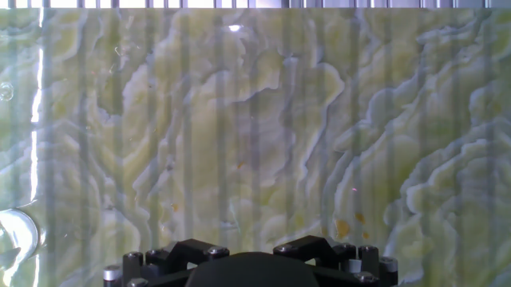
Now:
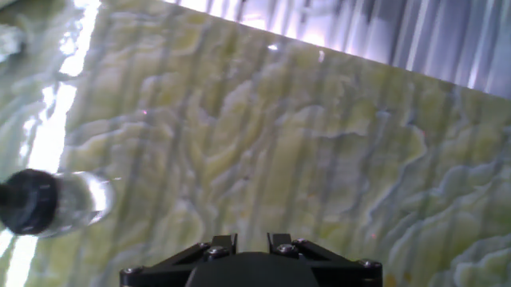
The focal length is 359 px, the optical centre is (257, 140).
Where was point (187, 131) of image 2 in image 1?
[93, 138]
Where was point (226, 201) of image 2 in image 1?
[156, 197]
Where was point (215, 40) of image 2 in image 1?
[95, 33]
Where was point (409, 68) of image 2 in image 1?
[307, 4]
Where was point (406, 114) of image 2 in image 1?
[313, 54]
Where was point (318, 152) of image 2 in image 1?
[237, 119]
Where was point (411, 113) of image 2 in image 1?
[319, 51]
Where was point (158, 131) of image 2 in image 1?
[63, 147]
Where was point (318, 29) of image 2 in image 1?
out of view
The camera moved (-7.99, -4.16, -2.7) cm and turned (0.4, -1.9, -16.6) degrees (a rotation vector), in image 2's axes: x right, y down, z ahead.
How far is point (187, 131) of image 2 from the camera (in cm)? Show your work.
In image 1: (93, 138)
Lens distortion: small
Without the rotation = (93, 138) rotated by (-0.4, 1.9, 16.6) degrees = (114, 96)
Shift in x = 114 - 187 = -73 px
Pixels from centre = 114 - 257 = -143 px
Depth = (focal length · move right - pixels from centre · move ahead) / shift = (359 · (-7.99) - (-143) · (-2.7)) / (-73) = (-2868.41 - 386.1) / (-73) = -3254.51 / (-73) = 44.6 cm
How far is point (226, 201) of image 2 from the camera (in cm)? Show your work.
In image 1: (156, 197)
Lens distortion: small
Without the rotation = (156, 197) rotated by (-0.4, 1.9, 16.6) degrees = (156, 170)
Shift in x = 156 - 226 = -70 px
Pixels from centre = 156 - 257 = -101 px
Depth = (focal length · move right - pixels from centre · move ahead) / shift = (359 · (-7.99) - (-101) · (-2.7)) / (-70) = (-2868.41 - 272.7) / (-70) = -3141.11 / (-70) = 44.9 cm
